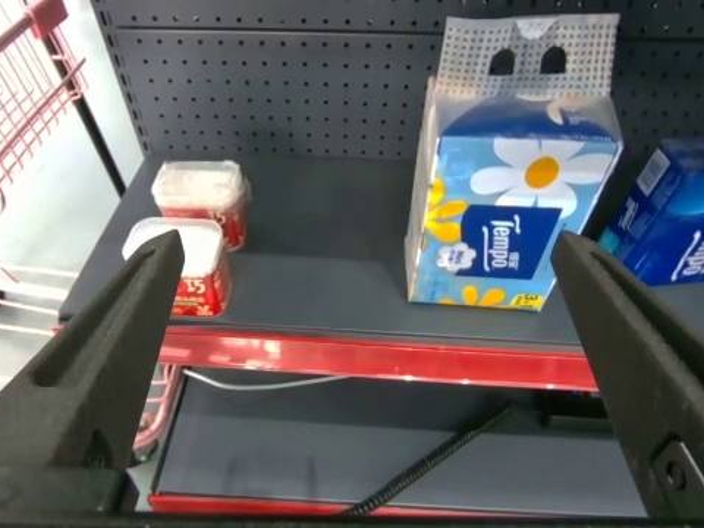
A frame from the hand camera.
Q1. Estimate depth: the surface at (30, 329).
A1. That's 97.9 centimetres.

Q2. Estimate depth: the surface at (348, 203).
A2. That's 61.5 centimetres.

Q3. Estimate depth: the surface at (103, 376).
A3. That's 8.0 centimetres.

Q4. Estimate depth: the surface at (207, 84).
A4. That's 60.6 centimetres.

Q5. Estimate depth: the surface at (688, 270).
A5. That's 51.9 centimetres.

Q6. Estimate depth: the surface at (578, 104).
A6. That's 37.2 centimetres.

